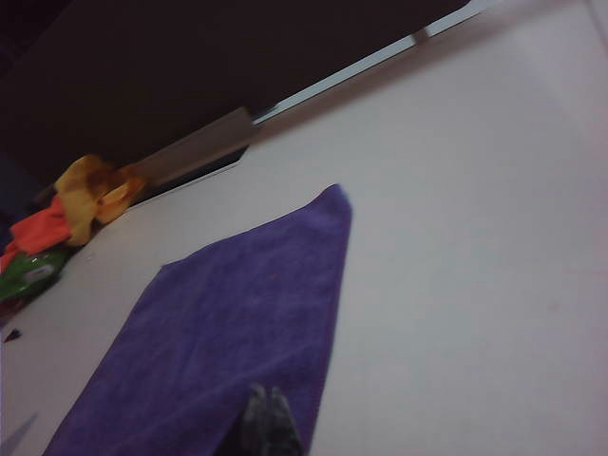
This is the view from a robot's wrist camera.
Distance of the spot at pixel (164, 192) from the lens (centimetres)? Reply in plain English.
In this image, the depth of the spot at pixel (164, 192) is roughly 86.0 centimetres.
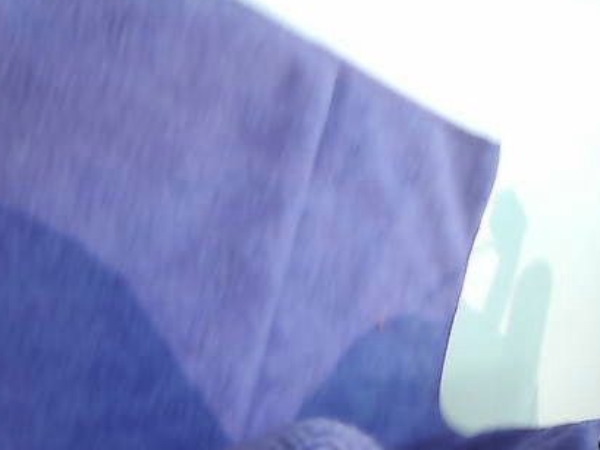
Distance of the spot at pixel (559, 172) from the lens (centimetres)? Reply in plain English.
In this image, the depth of the spot at pixel (559, 172) is roughly 44.8 centimetres.
